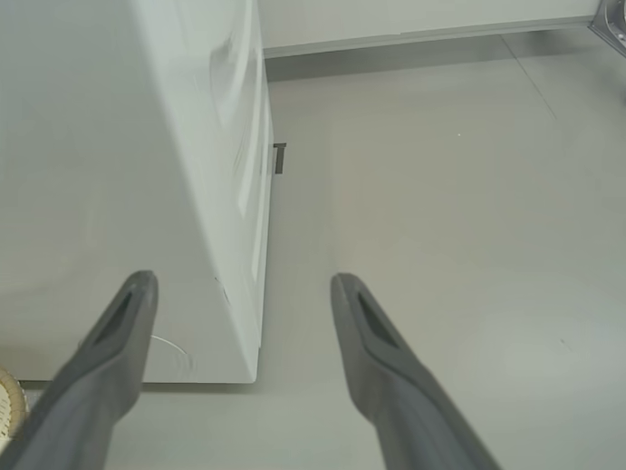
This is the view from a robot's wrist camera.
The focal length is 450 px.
Input: How far back from the lens is pixel <22, 160>? A rough figure will do. Don't use digits.
Output: nine inches
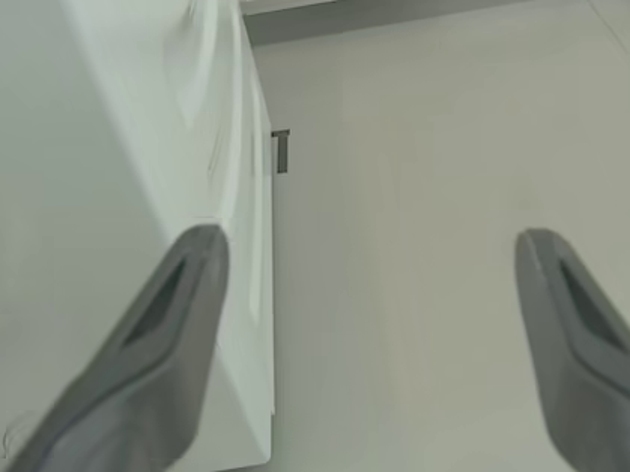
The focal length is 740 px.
Input: How far back from the lens is the washing machine @ <12, 18>? A rough figure will do. Don't use digits.
Output: eleven inches
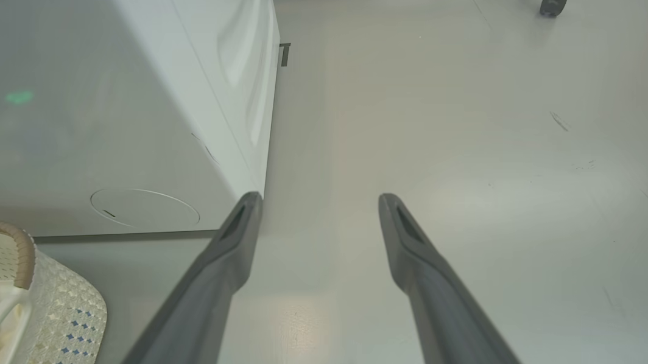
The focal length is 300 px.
Input: How far back from the lens is pixel <455, 103>? A rough figure will do. Don't use digits.
Output: twenty-one inches
